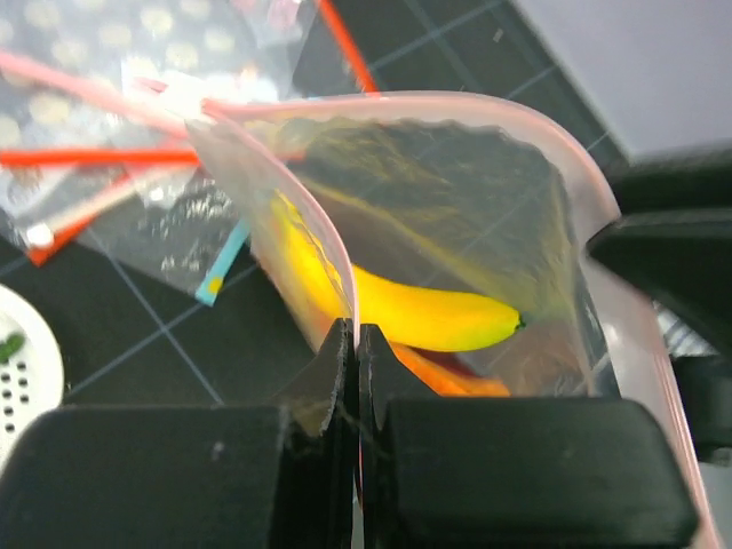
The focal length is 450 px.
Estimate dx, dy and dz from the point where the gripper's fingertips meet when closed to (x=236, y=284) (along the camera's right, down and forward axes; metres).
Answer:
(-0.112, -0.012, 0.247)

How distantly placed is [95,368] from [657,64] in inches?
27.02

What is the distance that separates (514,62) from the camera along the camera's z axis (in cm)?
54.6

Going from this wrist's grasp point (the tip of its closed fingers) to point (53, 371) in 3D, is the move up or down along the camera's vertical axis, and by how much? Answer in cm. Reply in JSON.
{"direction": "down", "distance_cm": 3.9}

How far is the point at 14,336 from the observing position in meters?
0.330

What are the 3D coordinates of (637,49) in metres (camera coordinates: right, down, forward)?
(0.335, -0.281, 0.550)

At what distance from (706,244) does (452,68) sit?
0.470 meters

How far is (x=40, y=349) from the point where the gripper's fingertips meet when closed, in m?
0.233

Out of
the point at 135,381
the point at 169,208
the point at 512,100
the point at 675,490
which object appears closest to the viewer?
the point at 675,490

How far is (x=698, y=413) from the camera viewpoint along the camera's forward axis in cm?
36.4

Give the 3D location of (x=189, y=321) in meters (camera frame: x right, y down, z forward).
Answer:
(-0.151, 0.038, 0.379)

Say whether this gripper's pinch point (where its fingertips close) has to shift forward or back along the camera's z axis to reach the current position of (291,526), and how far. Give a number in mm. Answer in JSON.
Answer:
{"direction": "back", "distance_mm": 111}

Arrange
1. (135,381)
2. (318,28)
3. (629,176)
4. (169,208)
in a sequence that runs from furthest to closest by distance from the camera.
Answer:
(318,28) → (169,208) → (135,381) → (629,176)

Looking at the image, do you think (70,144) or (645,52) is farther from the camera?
(645,52)

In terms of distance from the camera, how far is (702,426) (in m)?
0.361

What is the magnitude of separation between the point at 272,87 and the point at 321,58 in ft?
0.218

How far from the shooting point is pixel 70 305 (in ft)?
1.163

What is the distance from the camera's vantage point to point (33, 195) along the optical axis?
0.358 meters

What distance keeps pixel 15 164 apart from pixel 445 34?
0.453 meters

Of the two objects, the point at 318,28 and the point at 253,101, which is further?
the point at 318,28

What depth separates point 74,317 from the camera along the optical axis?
13.94 inches

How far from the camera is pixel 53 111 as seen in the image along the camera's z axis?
375 mm

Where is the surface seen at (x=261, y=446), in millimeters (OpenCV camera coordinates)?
(-8, 12, 32)

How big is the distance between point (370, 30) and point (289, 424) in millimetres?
537

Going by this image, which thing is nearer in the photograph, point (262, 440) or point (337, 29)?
point (262, 440)

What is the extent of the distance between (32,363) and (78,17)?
302mm

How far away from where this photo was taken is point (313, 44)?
462 millimetres
